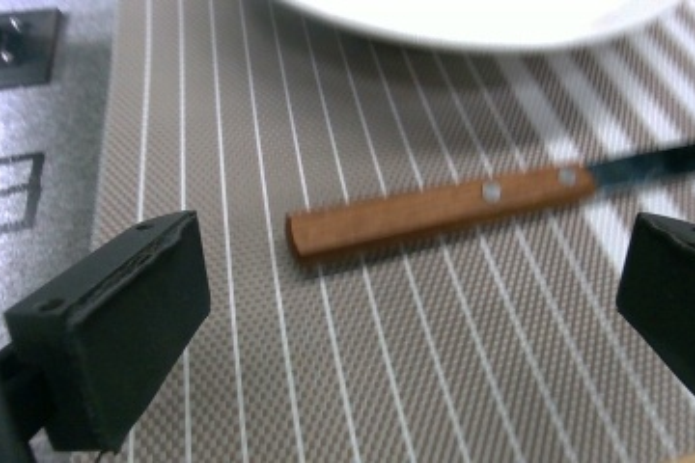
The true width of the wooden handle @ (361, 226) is 0.5 in.
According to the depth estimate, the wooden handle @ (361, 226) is 4.7 in from the camera.
